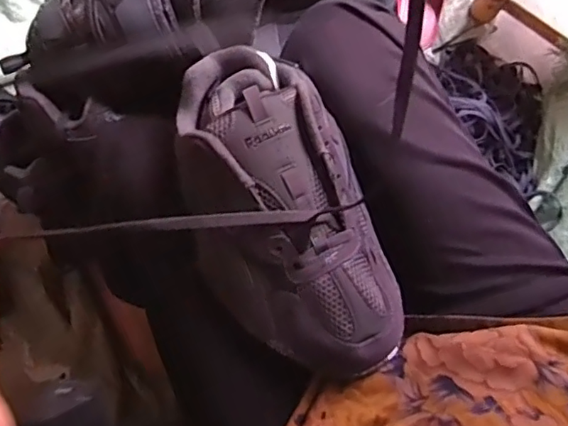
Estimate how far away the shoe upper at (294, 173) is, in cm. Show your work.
Opposite edges: (218, 50), (337, 379)
Real span ~ 24.6 cm
Span in pixels = sqrt((337 - 218)**2 + (379 - 50)**2) = 350 px
Focal length ~ 550 px
Distance = focal length * real span / span in pixels = 550 * 24.6 / 350 = 38.7 cm
